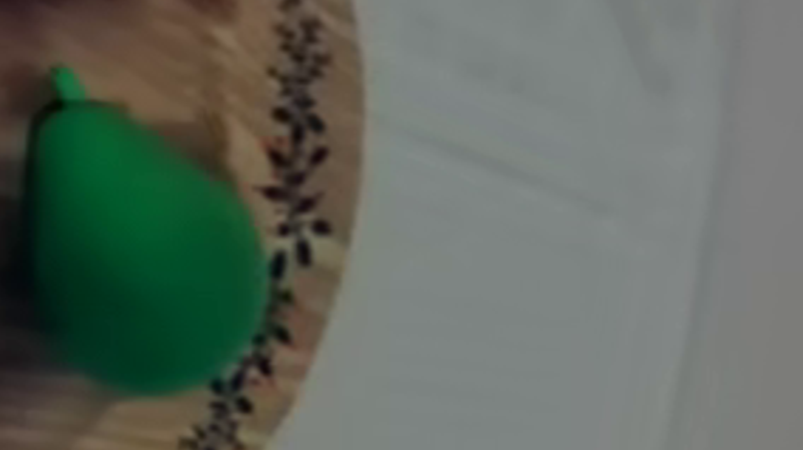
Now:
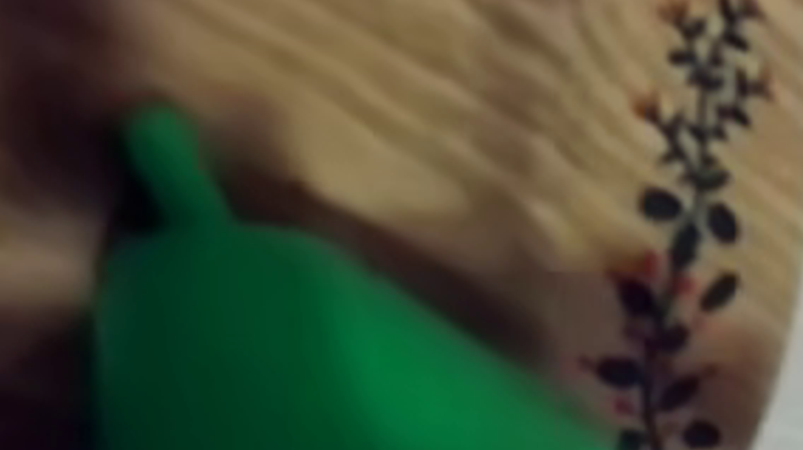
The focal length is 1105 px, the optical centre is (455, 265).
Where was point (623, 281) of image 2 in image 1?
[269, 149]
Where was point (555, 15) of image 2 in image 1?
[226, 33]
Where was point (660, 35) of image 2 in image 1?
[274, 38]
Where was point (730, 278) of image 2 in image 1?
[322, 148]
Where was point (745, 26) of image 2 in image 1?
[315, 32]
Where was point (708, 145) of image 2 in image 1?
[302, 86]
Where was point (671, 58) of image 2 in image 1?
[281, 48]
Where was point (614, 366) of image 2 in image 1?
[270, 189]
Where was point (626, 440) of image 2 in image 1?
[280, 225]
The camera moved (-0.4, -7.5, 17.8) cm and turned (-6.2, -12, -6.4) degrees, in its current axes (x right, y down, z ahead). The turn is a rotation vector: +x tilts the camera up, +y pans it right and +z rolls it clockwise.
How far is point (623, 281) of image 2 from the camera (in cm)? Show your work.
Same point in image 1: (269, 149)
Lens distortion: small
Corrected for the turn = (269, 149) rotated by (6.2, 12, 6.4) degrees = (522, 21)
Disparity in y = 21 - 281 = -260 px
Pixels from centre = 21 - 265 = -244 px
Depth = (focal length * move down - pixels from centre * move ahead) / disparity = (1105 * (-7.5) - (-244) * 17.8) / (-260) = (-8287.5 - (-4343.2)) / (-260) = -3944.3 / (-260) = 15.2 cm
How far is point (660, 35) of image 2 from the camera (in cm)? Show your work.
Same point in image 1: (274, 38)
Lens distortion: small
Corrected for the turn = (274, 38) rotated by (6.2, 12, 6.4) degrees = (539, -94)
Disparity in y = -94 - 35 = -129 px
Pixels from centre = -94 - 265 = -359 px
Depth = (focal length * move down - pixels from centre * move ahead) / disparity = (1105 * (-7.5) - (-359) * 17.8) / (-129) = (-8287.5 - (-6390.2)) / (-129) = -1897.3 / (-129) = 14.7 cm
